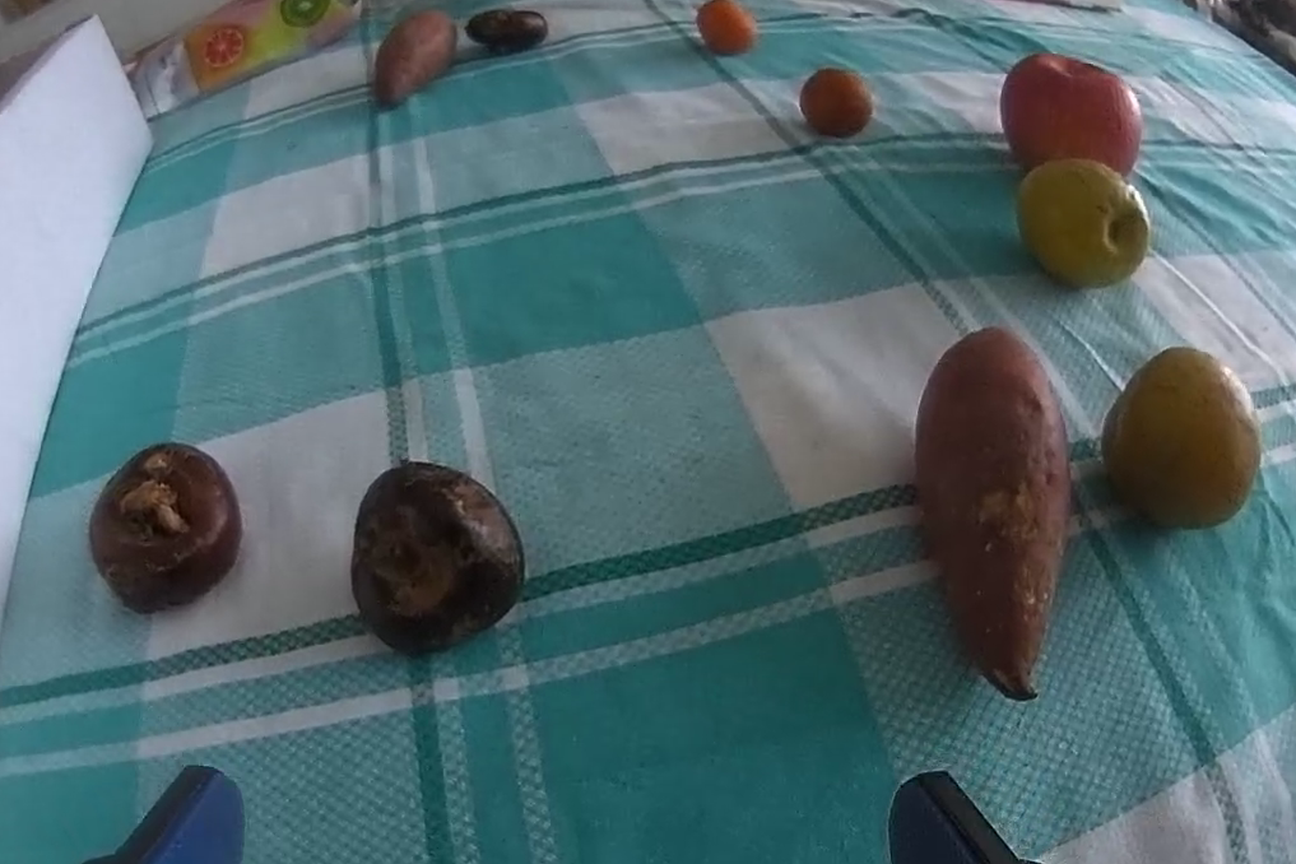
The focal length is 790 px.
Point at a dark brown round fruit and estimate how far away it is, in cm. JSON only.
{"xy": [440, 566], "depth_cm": 17.2}
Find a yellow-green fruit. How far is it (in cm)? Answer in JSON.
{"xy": [1083, 221], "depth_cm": 20.4}
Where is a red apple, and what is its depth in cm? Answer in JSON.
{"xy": [1063, 106], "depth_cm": 23.1}
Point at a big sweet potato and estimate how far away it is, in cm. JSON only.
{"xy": [992, 428], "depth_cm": 15.9}
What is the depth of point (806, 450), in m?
0.203
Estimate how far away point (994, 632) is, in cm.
14.9
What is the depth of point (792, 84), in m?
0.329
